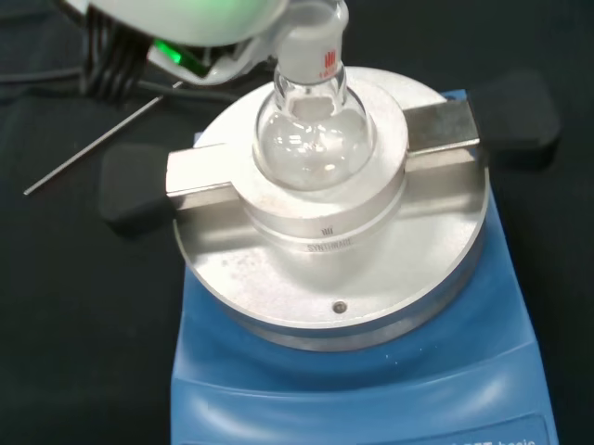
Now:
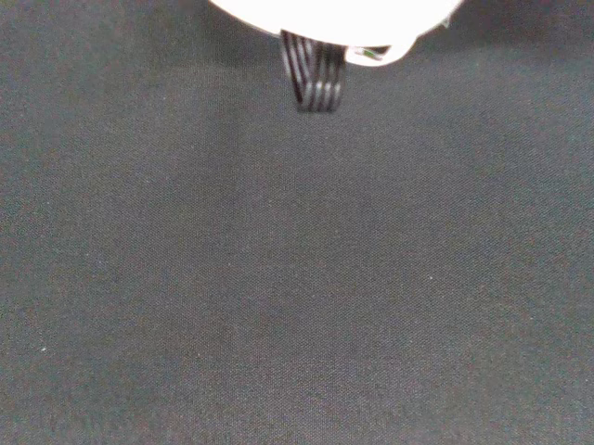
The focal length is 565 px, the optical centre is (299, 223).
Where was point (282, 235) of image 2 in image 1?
out of view
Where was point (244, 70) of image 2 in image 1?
out of view
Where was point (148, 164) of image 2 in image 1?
out of view
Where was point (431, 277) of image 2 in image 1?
out of view
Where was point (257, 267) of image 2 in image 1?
out of view
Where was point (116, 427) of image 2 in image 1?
out of view
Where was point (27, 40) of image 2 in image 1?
out of view
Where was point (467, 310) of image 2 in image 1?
out of view
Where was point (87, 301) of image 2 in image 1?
out of view
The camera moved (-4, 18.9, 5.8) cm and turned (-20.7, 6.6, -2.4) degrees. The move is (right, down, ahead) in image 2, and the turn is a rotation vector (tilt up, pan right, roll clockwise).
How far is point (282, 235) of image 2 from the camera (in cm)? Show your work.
Match in image 1: out of view, so can't triangulate
Depth by eye ≈ 21.8 cm
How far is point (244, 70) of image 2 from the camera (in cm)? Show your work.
Match in image 1: out of view, so can't triangulate
Depth by eye ≈ 23.0 cm
